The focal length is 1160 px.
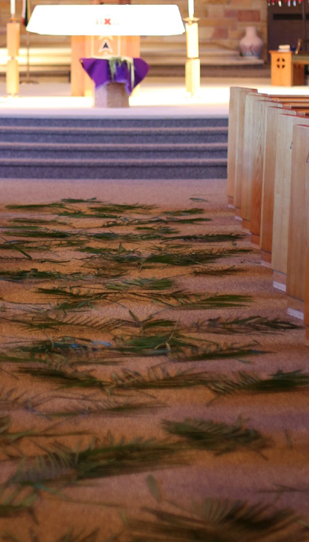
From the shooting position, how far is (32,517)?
2.35 meters

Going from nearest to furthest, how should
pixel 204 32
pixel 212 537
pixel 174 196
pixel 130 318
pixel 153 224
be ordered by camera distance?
pixel 212 537 → pixel 130 318 → pixel 153 224 → pixel 174 196 → pixel 204 32

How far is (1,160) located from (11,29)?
10.2 ft

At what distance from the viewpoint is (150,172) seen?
773 cm

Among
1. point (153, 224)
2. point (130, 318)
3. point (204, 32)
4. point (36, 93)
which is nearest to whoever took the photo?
point (130, 318)

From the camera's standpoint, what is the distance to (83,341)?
3.65 m

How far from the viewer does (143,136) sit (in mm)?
8206

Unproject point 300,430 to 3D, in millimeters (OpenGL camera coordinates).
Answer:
(359, -388, -2919)

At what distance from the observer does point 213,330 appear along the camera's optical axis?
3833 millimetres

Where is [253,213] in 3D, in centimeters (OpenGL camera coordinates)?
(46, 27, -541)

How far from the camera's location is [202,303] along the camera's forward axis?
4190mm

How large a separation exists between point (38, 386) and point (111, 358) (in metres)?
0.34

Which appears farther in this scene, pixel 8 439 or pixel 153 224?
pixel 153 224

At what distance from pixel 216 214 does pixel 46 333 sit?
2635 mm

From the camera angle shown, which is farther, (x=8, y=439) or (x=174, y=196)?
(x=174, y=196)

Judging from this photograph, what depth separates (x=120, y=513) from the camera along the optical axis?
2377 mm

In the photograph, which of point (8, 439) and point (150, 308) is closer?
point (8, 439)

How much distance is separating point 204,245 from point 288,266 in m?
1.32

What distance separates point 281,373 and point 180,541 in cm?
118

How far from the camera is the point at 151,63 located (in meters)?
14.4

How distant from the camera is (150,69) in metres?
14.6

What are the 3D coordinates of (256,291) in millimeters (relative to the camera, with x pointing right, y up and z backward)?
(384, -75, -4441)

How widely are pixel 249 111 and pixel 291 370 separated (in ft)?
8.22
